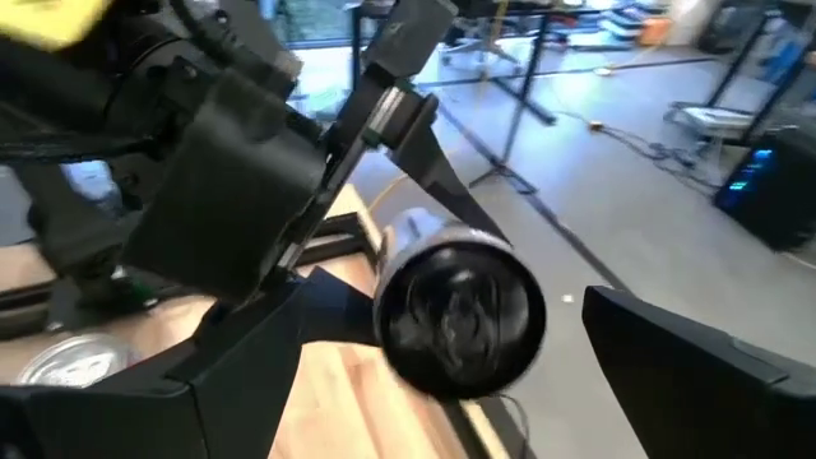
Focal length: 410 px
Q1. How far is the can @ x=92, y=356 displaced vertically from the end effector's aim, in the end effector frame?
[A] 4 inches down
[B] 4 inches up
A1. A

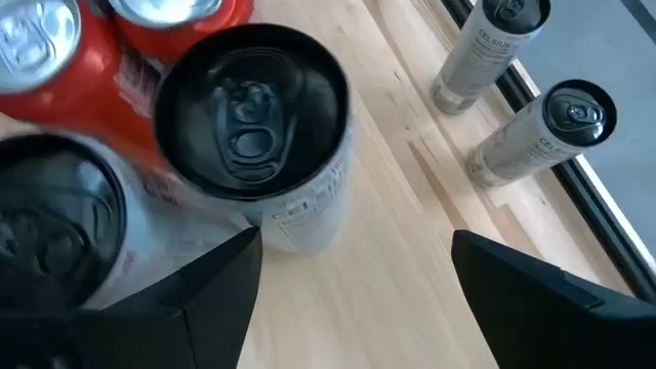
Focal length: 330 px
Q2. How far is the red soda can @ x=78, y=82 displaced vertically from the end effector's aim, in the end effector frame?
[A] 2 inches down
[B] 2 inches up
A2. B

